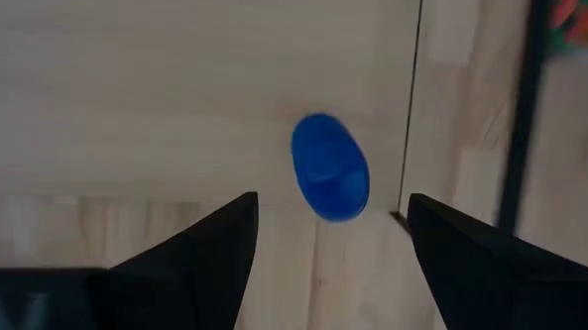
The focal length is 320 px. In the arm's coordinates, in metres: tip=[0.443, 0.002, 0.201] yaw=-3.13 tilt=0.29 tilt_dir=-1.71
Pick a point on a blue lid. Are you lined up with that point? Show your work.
Blue lid: pixel (330, 166)
Spot straight below the gripper: (324, 181)
Error right in the image ≈ 0.003 m
Error up in the image ≈ 0.009 m
Image right, in the arm's axes = (cos(yaw), sin(yaw)) = (cos(-3.13), sin(-3.13)) = (-1.000, -0.012)
Image up, in the arm's axes = (-sin(yaw), cos(yaw)) = (0.012, -1.000)
Move = error right × image right + error up × image up = 0.003 × (-1.000, -0.012) + 0.009 × (0.012, -1.000) = (-0.003, -0.009) m
Goal = tip + move = (0.443, 0.002) + (-0.003, -0.009) = (0.440, -0.007) m
Distance to move = √((-0.003)² + (-0.009)²) = 0.009 m
Lined up (within 0.02 m)? 0.009 < 0.02, so yes
